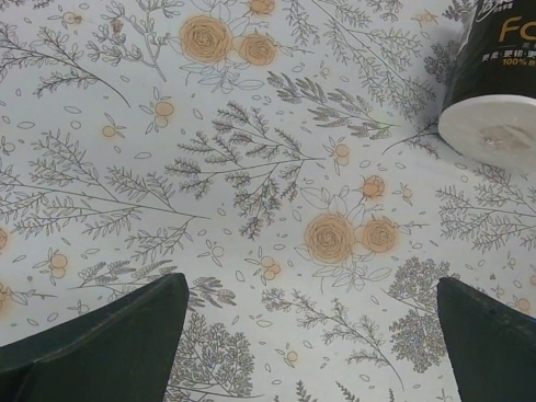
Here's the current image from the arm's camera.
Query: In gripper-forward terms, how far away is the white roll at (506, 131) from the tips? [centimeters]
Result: 17.4 cm.
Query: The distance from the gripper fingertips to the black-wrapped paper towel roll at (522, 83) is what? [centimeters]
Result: 22.2 cm.
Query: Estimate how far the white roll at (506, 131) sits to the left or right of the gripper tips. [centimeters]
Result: Right: 13.9 cm.
